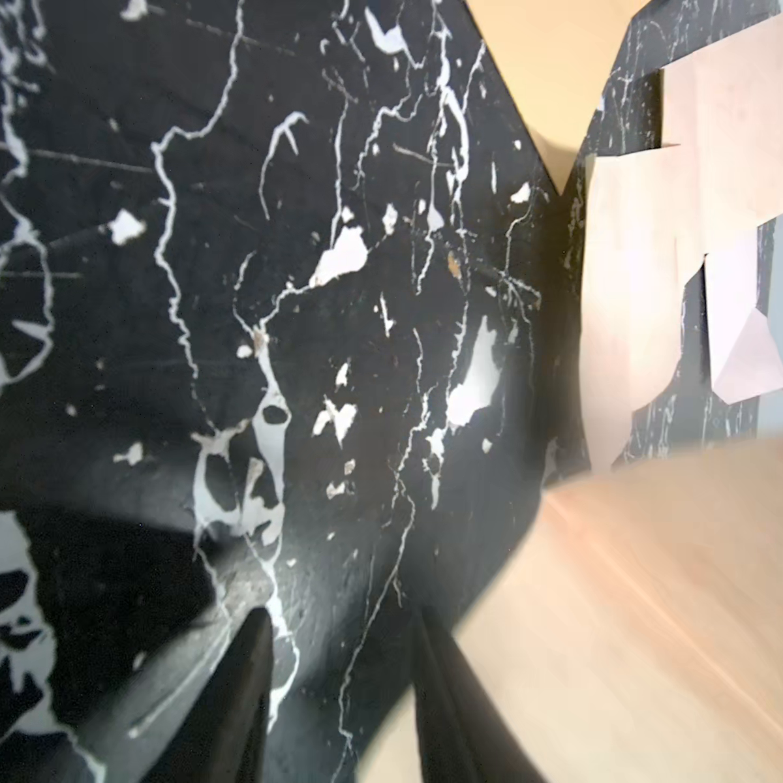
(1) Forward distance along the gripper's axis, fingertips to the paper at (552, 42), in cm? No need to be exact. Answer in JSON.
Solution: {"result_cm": 16}
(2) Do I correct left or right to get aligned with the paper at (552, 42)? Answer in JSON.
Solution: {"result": "right"}
